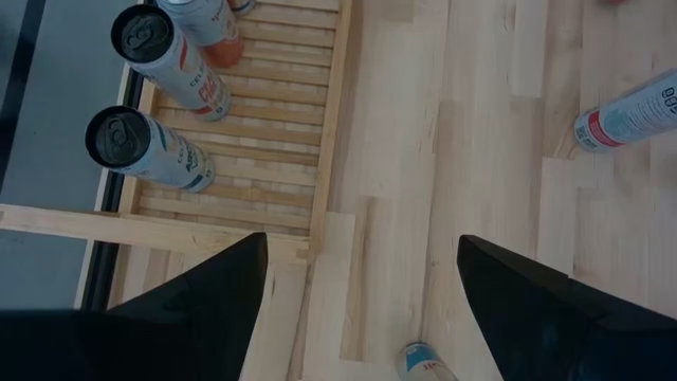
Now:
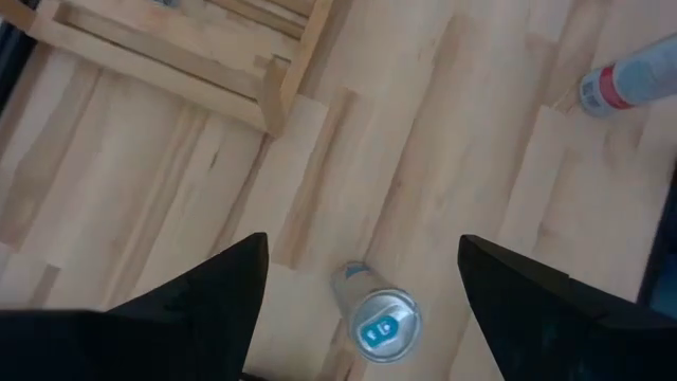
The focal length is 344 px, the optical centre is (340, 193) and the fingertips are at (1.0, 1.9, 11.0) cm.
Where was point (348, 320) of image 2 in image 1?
out of view
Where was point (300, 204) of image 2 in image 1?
[353, 308]
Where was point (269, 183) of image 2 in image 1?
[322, 297]
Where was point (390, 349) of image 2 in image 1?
out of view
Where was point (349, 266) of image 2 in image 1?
[408, 350]
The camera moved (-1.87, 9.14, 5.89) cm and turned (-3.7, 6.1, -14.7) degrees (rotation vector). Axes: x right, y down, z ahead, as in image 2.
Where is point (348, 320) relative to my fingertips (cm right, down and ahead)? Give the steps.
In image 1: out of view, so can't triangulate
Depth by eye ≈ 23.8 cm
Right of the camera = (x - centre x) * depth / focal length = (348 - 340) * 23.8 / 344 = 0.6 cm
Down from the camera = (y - centre y) * depth / focal length = (320 - 193) * 23.8 / 344 = 8.8 cm
Offset = (right, down, depth) - fingertips = (0.6, 8.8, 23.8) - (1.0, 1.9, 11.0) = (-0.4, 6.9, 12.8) cm
If I closed now, would that point be between the fingertips? no
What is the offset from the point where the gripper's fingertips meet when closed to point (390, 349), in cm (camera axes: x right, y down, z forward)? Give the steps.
In image 1: out of view, so can't triangulate
Depth by eye ≈ 22.7 cm
Right of the camera = (x - centre x) * depth / focal length = (390 - 340) * 22.7 / 344 = 3.3 cm
Down from the camera = (y - centre y) * depth / focal length = (349 - 193) * 22.7 / 344 = 10.3 cm
Offset = (right, down, depth) - fingertips = (3.3, 10.3, 22.7) - (1.0, 1.9, 11.0) = (2.3, 8.4, 11.7) cm
If I closed now, would that point be between the fingertips? no
